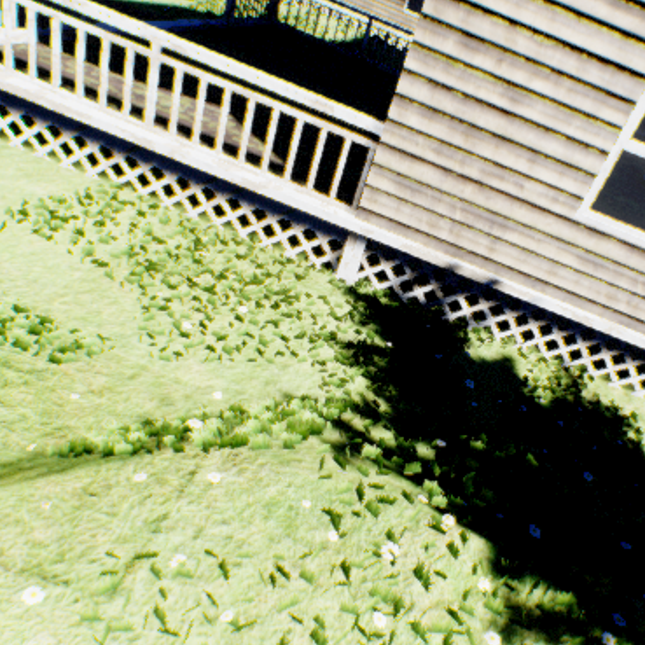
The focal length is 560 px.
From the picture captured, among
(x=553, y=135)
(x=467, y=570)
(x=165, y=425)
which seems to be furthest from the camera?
(x=553, y=135)

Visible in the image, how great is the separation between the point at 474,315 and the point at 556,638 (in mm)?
4370

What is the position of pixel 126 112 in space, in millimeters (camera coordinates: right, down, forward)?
(-2019, -2217, 6330)

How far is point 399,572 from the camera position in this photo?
2763mm

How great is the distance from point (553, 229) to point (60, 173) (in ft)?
17.8

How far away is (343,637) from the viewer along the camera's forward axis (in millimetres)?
2503

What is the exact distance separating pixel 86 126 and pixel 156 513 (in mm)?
5073

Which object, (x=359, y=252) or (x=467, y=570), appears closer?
(x=467, y=570)

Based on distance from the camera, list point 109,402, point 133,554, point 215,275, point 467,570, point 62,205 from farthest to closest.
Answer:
1. point 62,205
2. point 215,275
3. point 109,402
4. point 467,570
5. point 133,554

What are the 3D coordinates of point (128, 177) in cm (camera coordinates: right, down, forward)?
(-213, -163, 672)

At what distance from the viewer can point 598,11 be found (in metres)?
4.49

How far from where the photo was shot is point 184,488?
10.00 ft

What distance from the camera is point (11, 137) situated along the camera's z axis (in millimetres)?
6928

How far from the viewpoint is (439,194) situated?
18.5 ft

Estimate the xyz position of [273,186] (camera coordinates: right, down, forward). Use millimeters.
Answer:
(-482, -1446, 6116)

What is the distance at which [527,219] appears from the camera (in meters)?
5.48

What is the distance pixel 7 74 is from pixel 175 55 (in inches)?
143

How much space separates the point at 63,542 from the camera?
2690mm

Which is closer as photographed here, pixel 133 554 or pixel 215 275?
pixel 133 554

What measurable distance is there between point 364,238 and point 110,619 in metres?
4.50

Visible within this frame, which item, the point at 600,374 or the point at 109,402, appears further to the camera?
the point at 600,374

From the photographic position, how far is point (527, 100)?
498 cm

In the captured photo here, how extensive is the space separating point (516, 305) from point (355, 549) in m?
4.00
